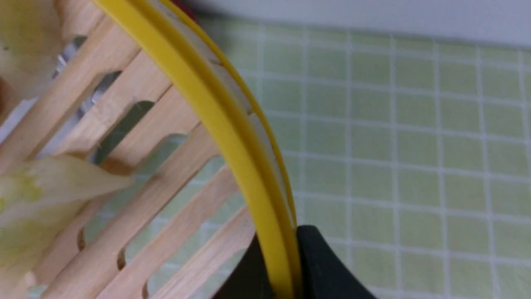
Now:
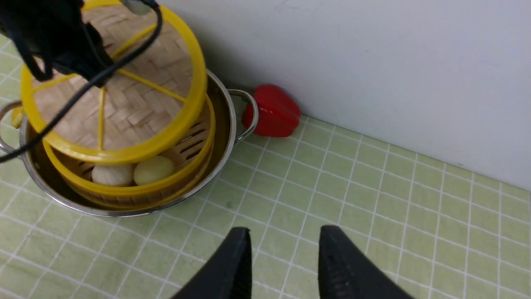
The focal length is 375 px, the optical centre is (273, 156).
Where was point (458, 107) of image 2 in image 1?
out of view
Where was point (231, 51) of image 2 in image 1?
out of view
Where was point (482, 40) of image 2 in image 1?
out of view
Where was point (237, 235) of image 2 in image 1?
on the gripper
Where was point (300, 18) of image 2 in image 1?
out of view
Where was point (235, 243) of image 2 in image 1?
on the gripper
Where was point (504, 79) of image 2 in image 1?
out of view
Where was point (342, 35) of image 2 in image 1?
out of view
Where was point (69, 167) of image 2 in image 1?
out of view
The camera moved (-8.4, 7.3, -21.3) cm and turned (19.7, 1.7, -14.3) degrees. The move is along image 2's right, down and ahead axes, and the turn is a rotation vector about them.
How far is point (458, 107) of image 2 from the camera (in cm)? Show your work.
In image 1: out of view, so can't triangulate
Depth ≈ 53.2 cm
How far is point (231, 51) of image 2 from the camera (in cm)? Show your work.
In image 1: out of view, so can't triangulate
Depth ≈ 58.0 cm
